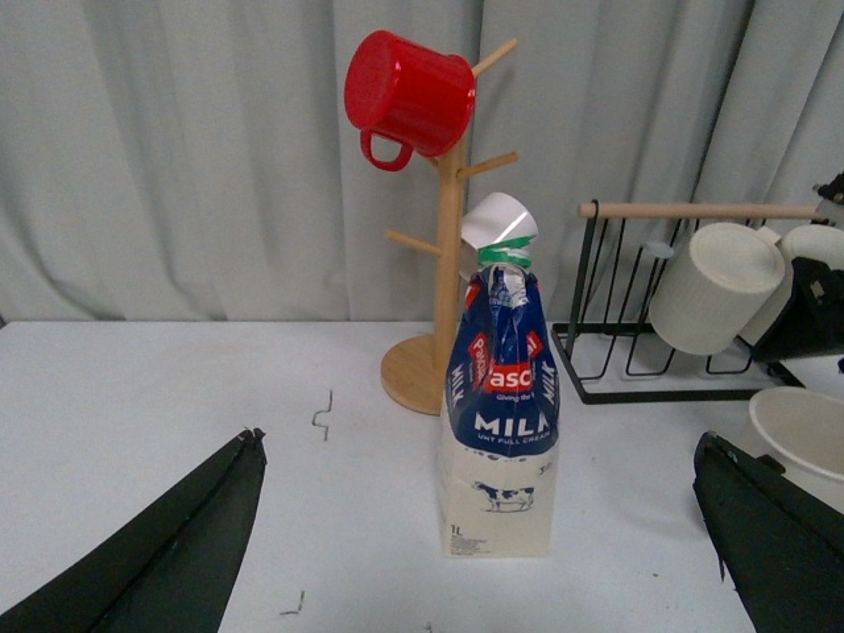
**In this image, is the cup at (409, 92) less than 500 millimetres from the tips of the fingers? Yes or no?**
yes

